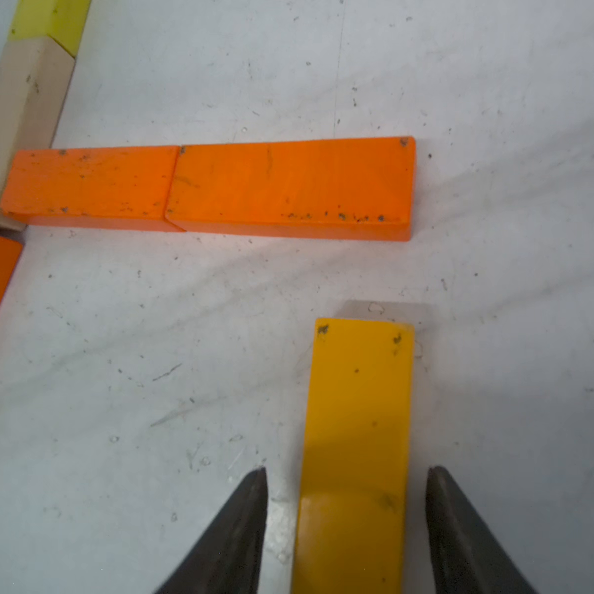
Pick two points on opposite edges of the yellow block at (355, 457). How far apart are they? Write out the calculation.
Physical size ≈ 2.7 cm
Edge pixels: (304, 455), (408, 461)
Apparent size = √((408 − 304)² + (461 − 455)²) = 104 px
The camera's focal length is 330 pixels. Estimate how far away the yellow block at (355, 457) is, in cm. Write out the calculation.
Depth = focal length × physical size / apparent size = 330 × 2.7 / 104 = 8.6 cm
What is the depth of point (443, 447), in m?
0.10
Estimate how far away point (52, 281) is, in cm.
14.5
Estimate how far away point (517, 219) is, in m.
0.10
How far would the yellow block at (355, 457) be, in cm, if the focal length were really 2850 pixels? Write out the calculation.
Depth = focal length × physical size / apparent size = 2850 × 2.7 / 104 = 74.0 cm
